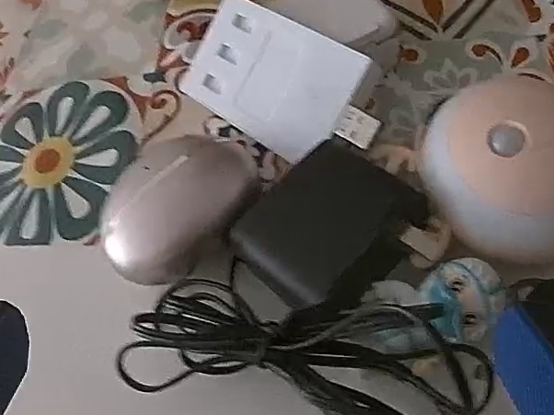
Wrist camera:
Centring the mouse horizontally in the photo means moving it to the right.
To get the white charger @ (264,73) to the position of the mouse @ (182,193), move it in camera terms 28 mm to the left, 45 mm down and 31 mm back.
